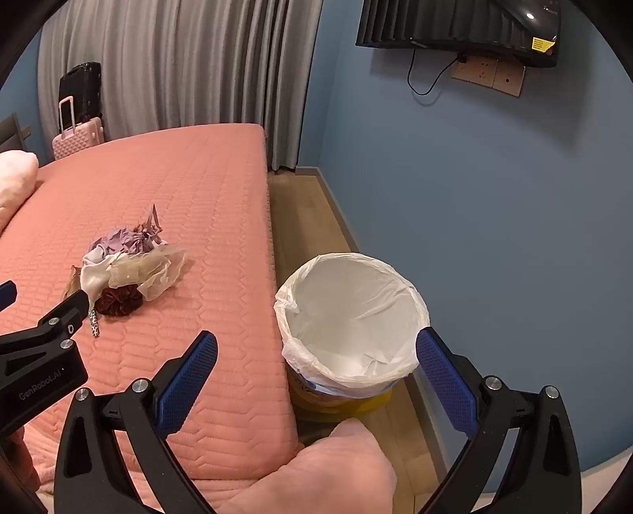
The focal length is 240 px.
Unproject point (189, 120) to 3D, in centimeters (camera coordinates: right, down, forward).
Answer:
(-89.4, -101.9, 133.9)

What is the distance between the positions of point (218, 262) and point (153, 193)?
0.358m

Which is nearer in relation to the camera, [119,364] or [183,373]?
[183,373]

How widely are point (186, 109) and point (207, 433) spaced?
1.844 meters

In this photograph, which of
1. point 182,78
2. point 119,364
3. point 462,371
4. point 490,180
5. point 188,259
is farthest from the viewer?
point 182,78

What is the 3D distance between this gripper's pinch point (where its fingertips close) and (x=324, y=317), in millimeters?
430

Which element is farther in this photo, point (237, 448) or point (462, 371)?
point (237, 448)

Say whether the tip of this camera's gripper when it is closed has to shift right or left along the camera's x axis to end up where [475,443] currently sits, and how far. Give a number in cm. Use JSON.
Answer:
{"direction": "right", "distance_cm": 4.3}

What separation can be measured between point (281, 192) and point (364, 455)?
5.189 ft

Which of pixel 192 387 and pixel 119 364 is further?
pixel 119 364

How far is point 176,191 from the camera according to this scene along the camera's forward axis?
22.32 inches

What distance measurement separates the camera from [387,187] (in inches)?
36.03

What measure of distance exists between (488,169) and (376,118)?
64.3 cm

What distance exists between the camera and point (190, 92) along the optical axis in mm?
1188

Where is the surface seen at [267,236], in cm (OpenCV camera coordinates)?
(-10.2, -6.1, 50.1)

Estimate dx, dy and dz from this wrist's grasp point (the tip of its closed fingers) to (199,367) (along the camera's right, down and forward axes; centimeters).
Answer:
(-5.2, 0.7, -3.8)

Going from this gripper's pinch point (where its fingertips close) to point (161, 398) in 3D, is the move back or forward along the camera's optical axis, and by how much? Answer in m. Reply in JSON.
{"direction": "back", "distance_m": 0.066}

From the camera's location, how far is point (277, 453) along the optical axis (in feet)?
0.769

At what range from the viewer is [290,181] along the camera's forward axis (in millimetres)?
1739

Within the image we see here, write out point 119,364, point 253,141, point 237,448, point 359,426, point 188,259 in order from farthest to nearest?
1. point 253,141
2. point 188,259
3. point 359,426
4. point 119,364
5. point 237,448

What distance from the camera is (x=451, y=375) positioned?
0.078 metres

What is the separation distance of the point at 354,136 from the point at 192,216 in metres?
0.979

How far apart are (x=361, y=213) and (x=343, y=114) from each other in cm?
64.5

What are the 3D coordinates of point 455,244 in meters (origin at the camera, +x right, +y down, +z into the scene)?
(0.378, -0.059, 0.595)

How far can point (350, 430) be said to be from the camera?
12.63 inches

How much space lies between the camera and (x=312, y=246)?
1258 mm

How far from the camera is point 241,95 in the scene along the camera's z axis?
130.2cm
